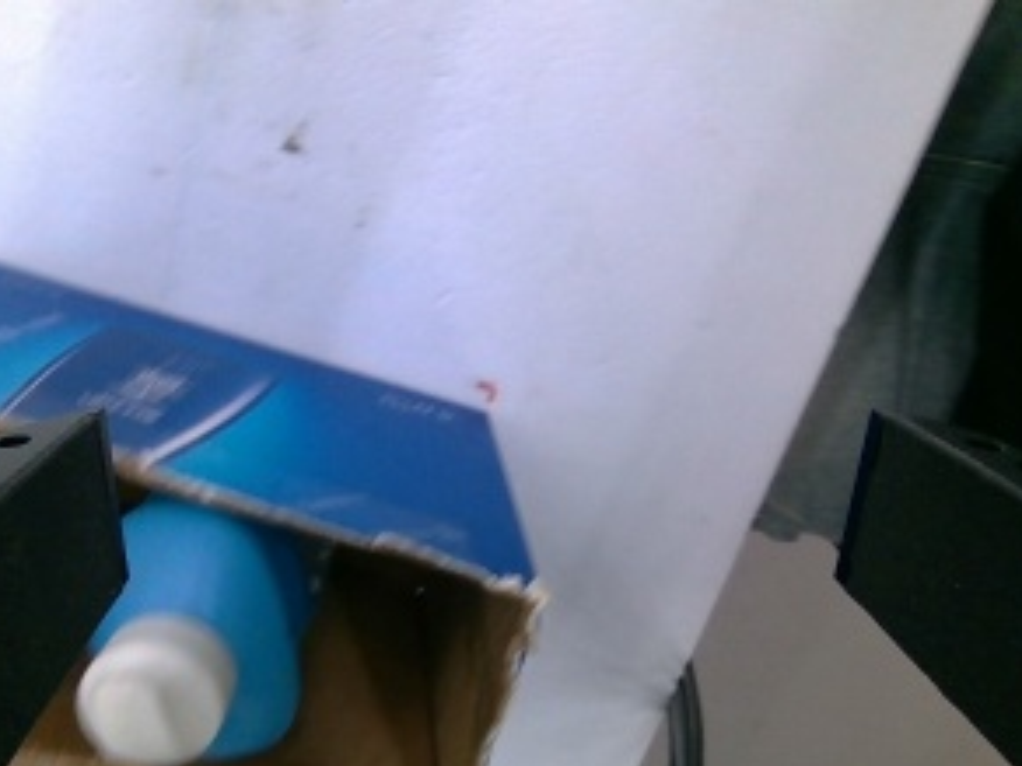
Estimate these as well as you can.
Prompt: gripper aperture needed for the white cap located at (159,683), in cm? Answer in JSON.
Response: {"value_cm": 3.1}

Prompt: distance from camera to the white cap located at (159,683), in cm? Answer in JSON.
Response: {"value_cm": 17.2}

